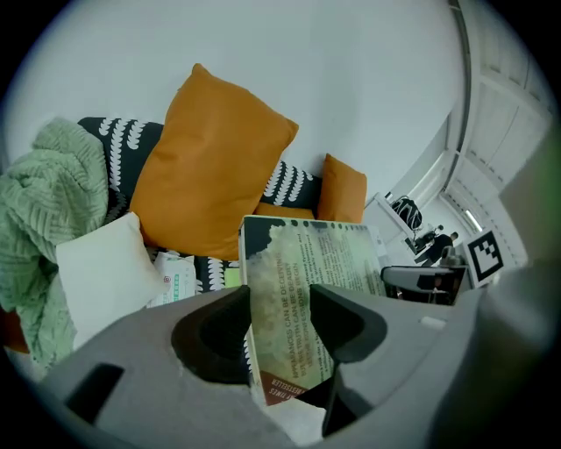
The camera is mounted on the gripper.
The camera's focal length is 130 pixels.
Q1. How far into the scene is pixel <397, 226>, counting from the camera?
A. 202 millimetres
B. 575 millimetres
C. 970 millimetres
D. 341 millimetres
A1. C.

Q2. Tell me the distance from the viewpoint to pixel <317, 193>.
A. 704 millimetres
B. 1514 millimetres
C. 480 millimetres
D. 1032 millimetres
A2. A.

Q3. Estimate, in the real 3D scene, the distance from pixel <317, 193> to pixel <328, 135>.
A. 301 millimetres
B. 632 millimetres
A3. A.

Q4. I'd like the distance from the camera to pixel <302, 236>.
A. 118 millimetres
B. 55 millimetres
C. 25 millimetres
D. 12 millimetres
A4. A.

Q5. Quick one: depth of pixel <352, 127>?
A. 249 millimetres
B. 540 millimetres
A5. B.

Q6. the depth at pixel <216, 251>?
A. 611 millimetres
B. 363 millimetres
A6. B.

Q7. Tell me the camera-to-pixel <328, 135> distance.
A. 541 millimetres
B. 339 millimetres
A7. A.

